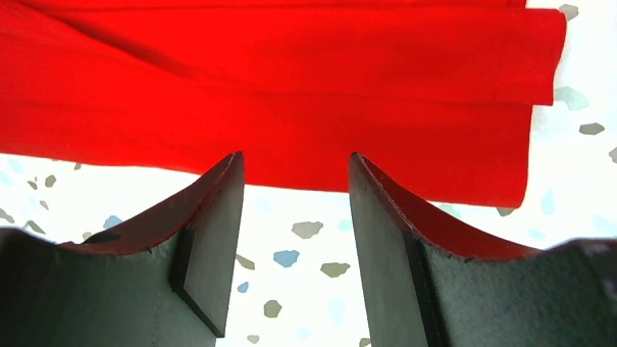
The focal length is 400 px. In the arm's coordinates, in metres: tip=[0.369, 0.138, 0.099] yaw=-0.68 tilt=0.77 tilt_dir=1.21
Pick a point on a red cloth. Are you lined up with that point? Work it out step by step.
Red cloth: at (301, 16)
Where the gripper would land if it went straight down: (339, 125)
Gap right in the image ≈ -0.021 m
Gap up in the image ≈ 0.060 m
Image right, in the arm's axes = (cos(yaw), sin(yaw)) = (cos(-0.68), sin(-0.68)) = (0.778, -0.629)
Image up, in the arm's axes = (-sin(yaw), cos(yaw)) = (0.629, 0.778)
Move = gap right × image right + gap up × image up = -0.021 × (0.778, -0.629) + 0.060 × (0.629, 0.778) = (0.021, 0.060) m
Goal = tip + move = (0.369, 0.138) + (0.021, 0.060) = (0.390, 0.198) m
Length of the move = √(0.021² + 0.060²) = 0.064 m
Lined up (within 0.02 m)? 0.064 ≥ 0.02, so no
